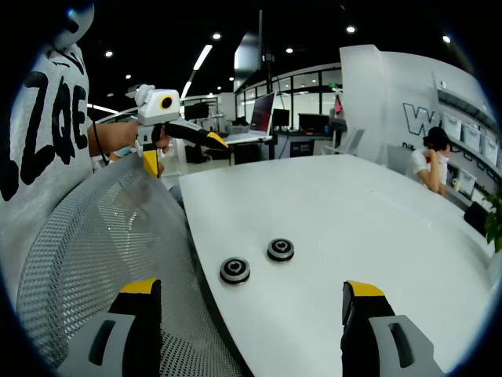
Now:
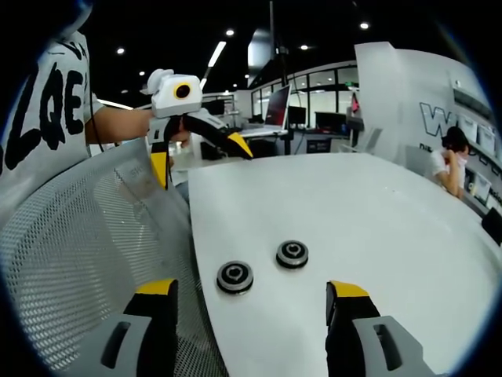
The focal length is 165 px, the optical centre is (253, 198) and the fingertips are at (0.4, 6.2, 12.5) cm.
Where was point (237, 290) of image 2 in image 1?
[237, 281]
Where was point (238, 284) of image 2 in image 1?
[238, 276]
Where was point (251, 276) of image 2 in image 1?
[248, 269]
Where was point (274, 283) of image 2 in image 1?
[267, 275]
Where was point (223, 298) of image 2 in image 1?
[227, 288]
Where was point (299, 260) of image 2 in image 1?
[286, 254]
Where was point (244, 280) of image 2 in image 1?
[242, 272]
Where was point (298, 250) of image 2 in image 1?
[285, 246]
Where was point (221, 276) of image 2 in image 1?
[224, 269]
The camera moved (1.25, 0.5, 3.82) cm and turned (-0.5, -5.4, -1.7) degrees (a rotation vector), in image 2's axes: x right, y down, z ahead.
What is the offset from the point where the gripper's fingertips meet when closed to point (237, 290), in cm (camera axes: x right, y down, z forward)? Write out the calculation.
Match in image 1: (237, 281)
Lens distortion: significant, but it mostly cancels in the depth
Without the rotation = (237, 281) rotated by (0.5, 5.4, 1.7) degrees = (250, 278)
Parallax in x = 250 − 237 = 13 px
Pixels from centre = 250 − 253 = -3 px
Depth = (focal length × move right − pixels from centre × move ahead) ÷ parallax = (165 × 1.25 − (-3) × 3.82) ÷ 13 = (206.25 − (-11.46)) ÷ 13 = 217.71 ÷ 13 = 16.7 cm
Right of the camera ≈ -1.9 cm
Down from the camera ≈ 10.5 cm
Offset = (right, down, depth) − fingertips = (-1.9, 10.5, 16.7) − (0.4, 6.2, 12.5) = (-2.3, 4.3, 4.2) cm
Between the fingers? no
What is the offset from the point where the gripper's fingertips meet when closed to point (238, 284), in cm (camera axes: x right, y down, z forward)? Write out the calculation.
Match in image 1: (238, 276)
Lens distortion: small
Without the rotation = (238, 276) rotated by (0.5, 5.4, 1.7) degrees = (251, 274)
Parallax in x = 251 − 238 = 13 px
Pixels from centre = 251 − 253 = -2 px
Depth = (focal length × move right − pixels from centre × move ahead) ÷ parallax = (165 × 1.25 − (-2) × 3.82) ÷ 13 = (206.25 − (-7.64)) ÷ 13 = 213.89 ÷ 13 = 16.5 cm
Right of the camera ≈ -1.7 cm
Down from the camera ≈ 9.5 cm
Offset = (right, down, depth) − fingertips = (-1.7, 9.5, 16.5) − (0.4, 6.2, 12.5) = (-2.1, 3.3, 4.0) cm
Between the fingers? no
